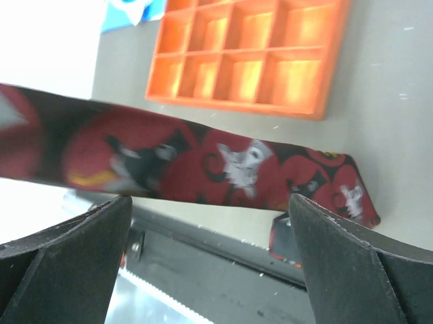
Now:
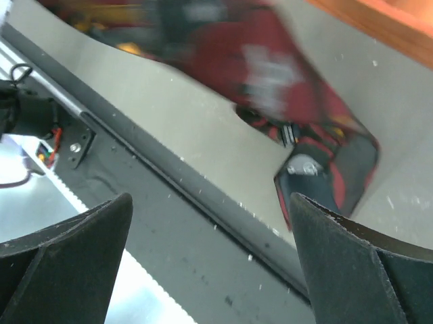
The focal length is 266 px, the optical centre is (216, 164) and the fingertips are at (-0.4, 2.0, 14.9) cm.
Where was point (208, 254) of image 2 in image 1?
[235, 284]
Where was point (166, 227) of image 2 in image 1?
[204, 277]
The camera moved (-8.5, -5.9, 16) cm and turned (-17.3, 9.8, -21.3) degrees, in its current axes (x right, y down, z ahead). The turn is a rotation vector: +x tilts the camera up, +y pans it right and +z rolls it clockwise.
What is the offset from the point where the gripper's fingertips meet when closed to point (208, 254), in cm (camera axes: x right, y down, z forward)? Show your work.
Same point in image 1: (235, 284)
Lens distortion: small
Corrected for the turn = (235, 284) rotated by (17.3, -9.8, 21.3) degrees = (163, 190)
Shift in y = 190 - 254 = -64 px
Pixels from centre = 190 - 164 = 26 px
Depth = (focal length × move down - pixels from centre × move ahead) / shift = (266 × (-5.9) - 26 × 16) / (-64) = (-1569.4 - 416) / (-64) = -1985.4 / (-64) = 31.0 cm
Right of the camera = (x - centre x) × depth / focal length = (208 - 216) × 31.0 / 266 = -0.9 cm
Down from the camera = (y - centre y) × depth / focal length = (254 - 164) × 31.0 / 266 = 10.5 cm
From the fingertips = (right, down, depth) - fingertips = (-0.9, 10.5, 31.0) - (-0.4, 2.0, 14.9) = (-0.5, 8.5, 16.1) cm
If I closed now, would that point be between the fingertips? no
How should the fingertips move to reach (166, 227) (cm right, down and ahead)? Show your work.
Same point in image 1: (204, 277)
Lens distortion: small
Corrected for the turn = (204, 277) rotated by (17.3, -9.8, 21.3) degrees = (136, 175)
Shift in y = 175 - 227 = -52 px
Pixels from centre = 175 - 164 = 11 px
Depth = (focal length × move down - pixels from centre × move ahead) / shift = (266 × (-5.9) - 11 × 16) / (-52) = (-1569.4 - 176) / (-52) = -1745.4 / (-52) = 33.6 cm
Right of the camera = (x - centre x) × depth / focal length = (166 - 216) × 33.6 / 266 = -6.3 cm
Down from the camera = (y - centre y) × depth / focal length = (227 - 164) × 33.6 / 266 = 8.0 cm
From the fingertips = (right, down, depth) - fingertips = (-6.3, 8.0, 33.6) - (-0.4, 2.0, 14.9) = (-5.9, 6.0, 18.7) cm
If I closed now, would that point be between the fingertips? no
